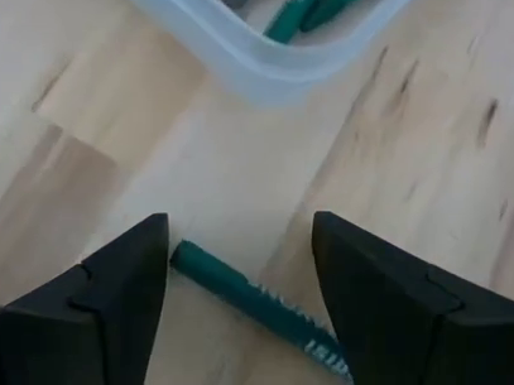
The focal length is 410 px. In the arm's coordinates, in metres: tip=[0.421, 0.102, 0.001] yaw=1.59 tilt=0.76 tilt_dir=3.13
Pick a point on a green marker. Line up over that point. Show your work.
Green marker: at (260, 301)
Going straight down, the gripper lands at: (242, 236)
Offset right in the image ≈ 0.004 m
Offset up in the image ≈ -0.017 m
Image right, in the arm's axes = (cos(yaw), sin(yaw)) = (cos(1.59), sin(1.59)) = (-0.019, 1.000)
Image up, in the arm's axes = (-sin(yaw), cos(yaw)) = (-1.000, -0.019)
Move = offset right · image right + offset up · image up = 0.004 · (-0.019, 1.000) + (-0.017) · (-1.000, -0.019) = (0.017, 0.004) m
Goal = tip + move = (0.421, 0.102) + (0.017, 0.004) = (0.438, 0.106) m
Length of the move = √(0.017² + 0.004²) = 0.017 m
Lined up already (within 0.02 m)? 0.017 < 0.02, so yes
